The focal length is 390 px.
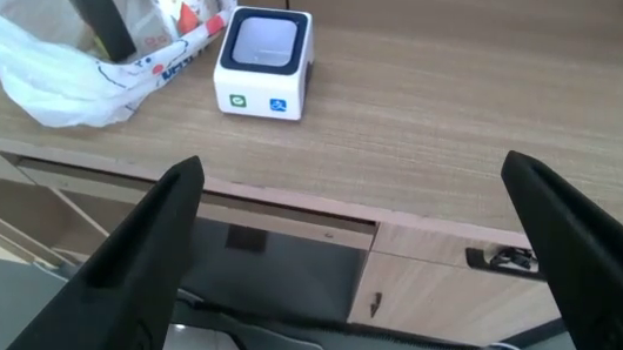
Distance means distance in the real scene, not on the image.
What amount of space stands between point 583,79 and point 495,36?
127 millimetres

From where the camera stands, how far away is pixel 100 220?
2.428ft

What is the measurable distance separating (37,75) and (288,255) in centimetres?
79.7

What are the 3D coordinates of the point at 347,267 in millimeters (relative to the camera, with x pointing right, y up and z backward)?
(103, -263, -1081)

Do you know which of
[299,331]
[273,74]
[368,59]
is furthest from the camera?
[299,331]

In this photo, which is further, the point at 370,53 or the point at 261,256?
the point at 261,256

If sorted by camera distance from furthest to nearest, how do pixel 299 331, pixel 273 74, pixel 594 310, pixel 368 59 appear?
pixel 299 331 > pixel 368 59 > pixel 273 74 > pixel 594 310

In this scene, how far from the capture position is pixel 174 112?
0.457 metres

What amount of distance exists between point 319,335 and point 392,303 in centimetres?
33.7

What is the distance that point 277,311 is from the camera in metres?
1.013

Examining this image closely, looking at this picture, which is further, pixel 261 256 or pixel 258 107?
pixel 261 256

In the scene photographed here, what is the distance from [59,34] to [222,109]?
0.769 feet

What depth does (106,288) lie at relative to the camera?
79 millimetres

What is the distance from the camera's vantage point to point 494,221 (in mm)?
387

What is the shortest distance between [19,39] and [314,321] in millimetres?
855

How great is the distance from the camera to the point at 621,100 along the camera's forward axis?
0.477 m

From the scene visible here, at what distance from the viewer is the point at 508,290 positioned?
1.844 ft

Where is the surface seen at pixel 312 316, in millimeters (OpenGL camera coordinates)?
(3, -376, -1007)

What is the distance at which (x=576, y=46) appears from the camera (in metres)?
0.532

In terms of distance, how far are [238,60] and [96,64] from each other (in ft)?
0.458

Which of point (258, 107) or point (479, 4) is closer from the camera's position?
point (258, 107)

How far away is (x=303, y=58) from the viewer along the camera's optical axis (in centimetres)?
42.9

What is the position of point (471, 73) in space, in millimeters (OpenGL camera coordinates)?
(209, 132, -497)
